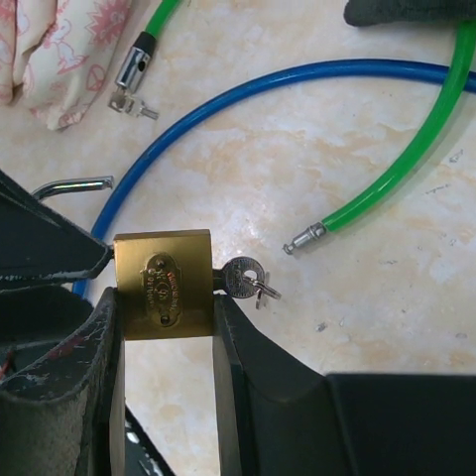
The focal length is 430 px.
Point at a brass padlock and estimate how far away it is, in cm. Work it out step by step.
Pixel: (164, 258)
Edge pixels: (162, 232), (167, 337)
Apparent span = √((167 - 162)² + (337 - 232)²) = 105 px
Actual span ≈ 3.4 cm
Depth = focal length · actual span / apparent span = 430 · 3.4 / 105 = 13.9 cm
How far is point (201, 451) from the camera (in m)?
0.33
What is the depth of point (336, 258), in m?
0.31
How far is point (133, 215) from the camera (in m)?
0.41
